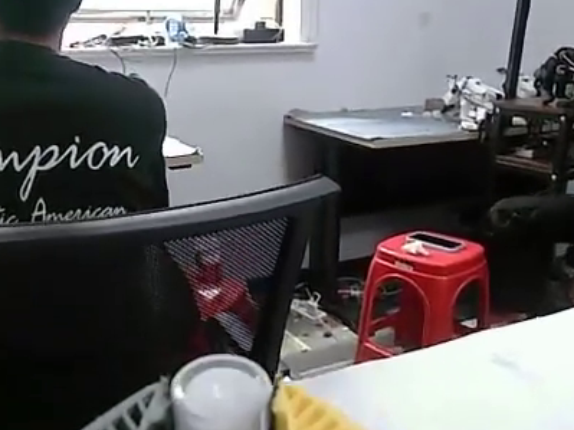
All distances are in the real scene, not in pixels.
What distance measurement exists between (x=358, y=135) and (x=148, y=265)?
157.3 cm

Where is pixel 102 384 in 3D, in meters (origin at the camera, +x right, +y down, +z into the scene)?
(-0.178, 0.164, 0.608)

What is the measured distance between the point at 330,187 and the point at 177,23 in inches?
69.83

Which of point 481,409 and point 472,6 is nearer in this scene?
point 481,409

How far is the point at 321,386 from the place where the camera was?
0.603m

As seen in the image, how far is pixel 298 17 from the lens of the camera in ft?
7.867

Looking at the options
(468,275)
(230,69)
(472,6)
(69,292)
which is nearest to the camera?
(69,292)

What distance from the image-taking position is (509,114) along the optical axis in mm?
2085

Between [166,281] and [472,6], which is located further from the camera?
[472,6]

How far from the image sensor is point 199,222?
0.519m

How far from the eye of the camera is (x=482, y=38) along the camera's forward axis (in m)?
2.775

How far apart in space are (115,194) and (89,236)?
1.208ft

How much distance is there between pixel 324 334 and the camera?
2148 millimetres

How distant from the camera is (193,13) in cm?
238.3

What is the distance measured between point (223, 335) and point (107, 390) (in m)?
0.131

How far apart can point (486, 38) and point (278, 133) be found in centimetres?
101.8

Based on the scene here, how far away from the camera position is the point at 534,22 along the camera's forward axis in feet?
9.422

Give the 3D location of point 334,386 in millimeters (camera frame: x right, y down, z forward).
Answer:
(45, 160, 604)

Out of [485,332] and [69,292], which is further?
[485,332]

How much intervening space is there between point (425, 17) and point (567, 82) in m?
0.863

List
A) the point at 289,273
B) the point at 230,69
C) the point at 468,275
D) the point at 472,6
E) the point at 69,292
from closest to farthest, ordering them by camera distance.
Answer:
the point at 69,292 < the point at 289,273 < the point at 468,275 < the point at 230,69 < the point at 472,6

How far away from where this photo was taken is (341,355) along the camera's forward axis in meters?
2.036

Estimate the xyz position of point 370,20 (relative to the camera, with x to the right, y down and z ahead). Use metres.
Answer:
(0.307, -0.721, 2.512)
